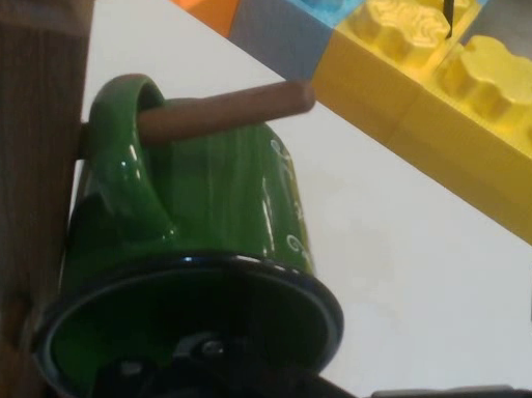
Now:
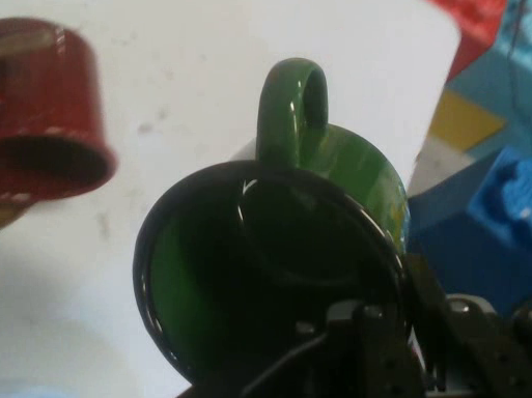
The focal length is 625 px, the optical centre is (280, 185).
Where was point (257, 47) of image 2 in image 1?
[396, 329]
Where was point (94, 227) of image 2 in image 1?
out of view
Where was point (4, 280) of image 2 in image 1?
out of view
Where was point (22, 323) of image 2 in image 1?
out of view
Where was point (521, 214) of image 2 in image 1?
out of view
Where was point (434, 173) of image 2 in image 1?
out of view
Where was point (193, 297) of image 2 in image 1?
out of view
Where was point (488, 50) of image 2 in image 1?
out of view
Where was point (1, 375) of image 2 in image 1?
out of view
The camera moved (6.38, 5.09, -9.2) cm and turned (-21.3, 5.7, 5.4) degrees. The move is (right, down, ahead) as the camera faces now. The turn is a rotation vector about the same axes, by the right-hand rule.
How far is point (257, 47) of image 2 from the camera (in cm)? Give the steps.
Match in image 1: (396, 329)
Lens distortion: small
With the camera's turn undone = (396, 329) rotated by (21.3, -5.7, -5.4) degrees = (333, 85)
Shift in x = 333 - 257 = 76 px
Pixels from centre = 333 - 280 = 53 px
Depth = (focal length * move right - pixels from centre * move ahead) / shift = (625 * 6.38 - 53 * (-9.2)) / 76 = (3987.5 - (-487.6)) / 76 = 4475.1 / 76 = 58.9 cm
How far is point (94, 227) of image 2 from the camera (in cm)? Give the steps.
Match in image 1: out of view, so can't triangulate
Depth by eye ~ 48.7 cm
